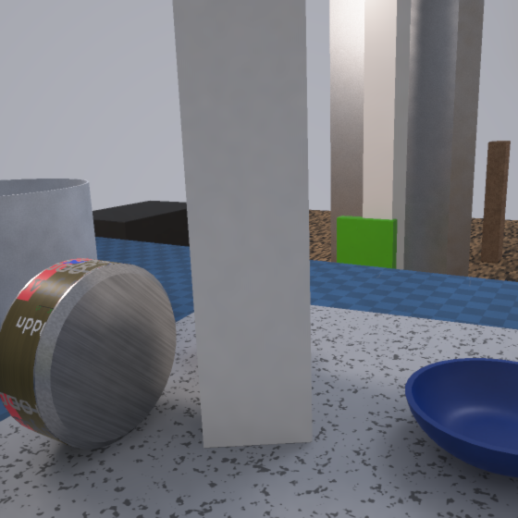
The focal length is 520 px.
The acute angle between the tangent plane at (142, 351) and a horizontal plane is 90°.
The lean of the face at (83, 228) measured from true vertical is 0°.
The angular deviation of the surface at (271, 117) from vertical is 0°.
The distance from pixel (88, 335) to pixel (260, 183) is 97 mm.
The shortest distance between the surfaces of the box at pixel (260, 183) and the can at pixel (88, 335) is 15 mm.
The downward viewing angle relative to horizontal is 14°.
